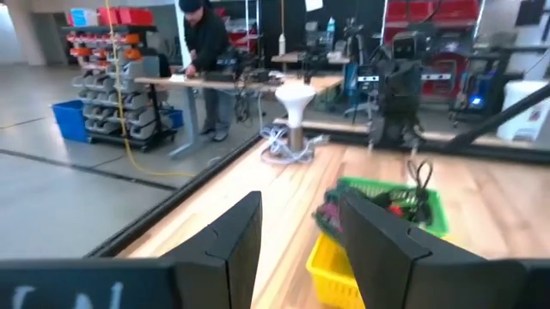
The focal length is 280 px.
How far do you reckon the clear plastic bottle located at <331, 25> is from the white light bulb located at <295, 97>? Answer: 428.6 cm
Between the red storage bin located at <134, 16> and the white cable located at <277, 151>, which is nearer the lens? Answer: the white cable
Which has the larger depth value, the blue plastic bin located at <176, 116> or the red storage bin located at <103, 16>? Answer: the blue plastic bin
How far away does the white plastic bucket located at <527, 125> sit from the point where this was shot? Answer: 298.1 cm
